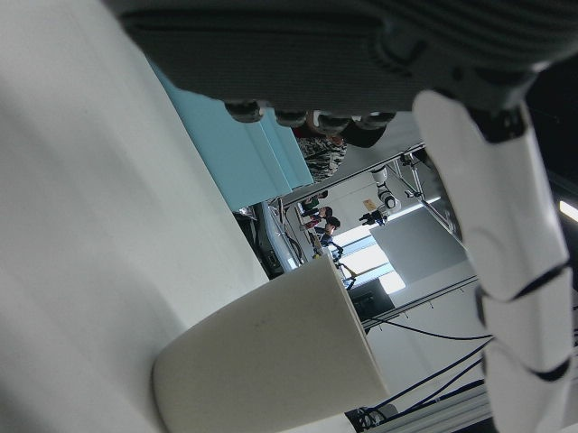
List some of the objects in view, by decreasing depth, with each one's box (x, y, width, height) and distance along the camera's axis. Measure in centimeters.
1. light blue box: [152, 65, 160, 145], 54.6 cm
2. white cup: [154, 256, 233, 177], 18.5 cm

